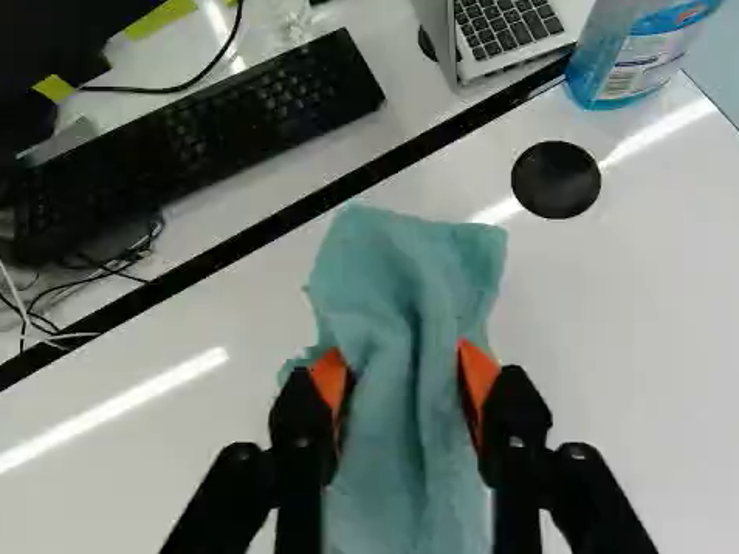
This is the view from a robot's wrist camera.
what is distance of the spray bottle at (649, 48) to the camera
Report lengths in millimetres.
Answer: 299 millimetres
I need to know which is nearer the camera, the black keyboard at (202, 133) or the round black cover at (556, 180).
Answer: The round black cover
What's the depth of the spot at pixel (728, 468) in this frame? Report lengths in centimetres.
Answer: 27.8 centimetres
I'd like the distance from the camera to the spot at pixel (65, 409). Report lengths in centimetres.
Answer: 41.3 centimetres
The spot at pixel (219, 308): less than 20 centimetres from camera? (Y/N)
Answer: N
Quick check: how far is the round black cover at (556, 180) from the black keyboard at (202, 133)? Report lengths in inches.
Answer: 15.4 inches
